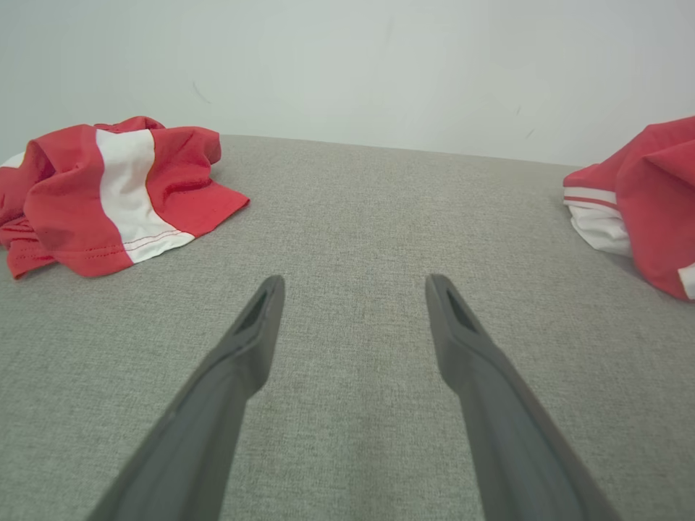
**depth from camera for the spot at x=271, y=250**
Around 25.8 cm.

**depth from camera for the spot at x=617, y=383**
Around 18.8 cm.

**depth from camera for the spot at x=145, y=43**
Around 57.6 cm.

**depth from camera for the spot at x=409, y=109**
Around 61.4 cm.

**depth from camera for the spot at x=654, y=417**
Around 17.5 cm.

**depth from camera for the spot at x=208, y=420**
Around 6.5 cm.

